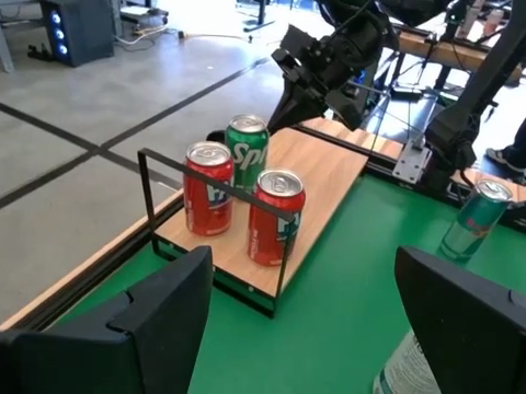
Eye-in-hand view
Question: Please say distance from gripper finger tip until the silver lid at [279, 181].
Answer: roughly 321mm

Question: The green Sprite can at [244, 132] within 200mm of the fingers' ends?
Answer: no

